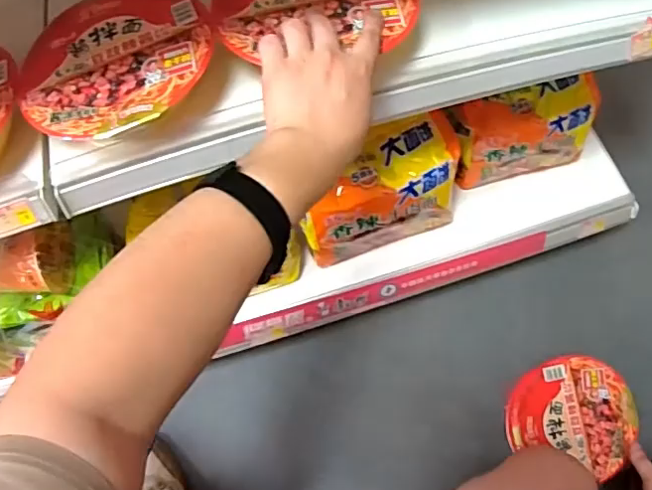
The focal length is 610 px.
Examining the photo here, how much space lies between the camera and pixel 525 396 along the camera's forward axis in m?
0.794

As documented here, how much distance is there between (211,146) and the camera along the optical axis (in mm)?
542

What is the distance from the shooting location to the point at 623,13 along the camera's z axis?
0.575 m

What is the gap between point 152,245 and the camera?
1.125 ft

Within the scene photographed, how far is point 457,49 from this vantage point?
1.873ft

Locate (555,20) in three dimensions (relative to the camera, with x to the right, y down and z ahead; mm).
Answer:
(240, -234, 578)

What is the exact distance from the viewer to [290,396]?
2.972 feet

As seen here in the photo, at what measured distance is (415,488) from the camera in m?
0.835

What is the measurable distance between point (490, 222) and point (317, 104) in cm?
53.1

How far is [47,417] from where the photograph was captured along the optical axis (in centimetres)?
26.3

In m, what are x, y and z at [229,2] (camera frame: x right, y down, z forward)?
(-0.090, -0.223, 0.528)

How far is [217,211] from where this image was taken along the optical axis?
1.199 ft

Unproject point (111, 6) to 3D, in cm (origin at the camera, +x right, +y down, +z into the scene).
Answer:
(-21.1, -23.0, 53.7)
